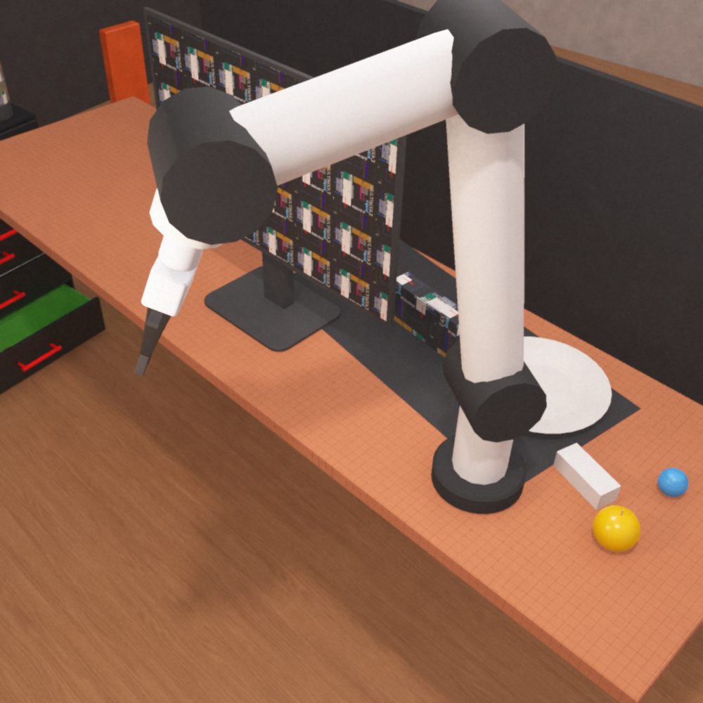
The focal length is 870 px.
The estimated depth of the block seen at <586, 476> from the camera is 1.28 meters.
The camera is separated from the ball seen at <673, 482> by 1.27 meters.
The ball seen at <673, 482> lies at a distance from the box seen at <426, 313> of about 0.49 meters.
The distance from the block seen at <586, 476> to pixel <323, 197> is 0.58 meters.
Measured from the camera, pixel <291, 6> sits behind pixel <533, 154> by 0.32 meters.
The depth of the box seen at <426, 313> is 1.52 meters.
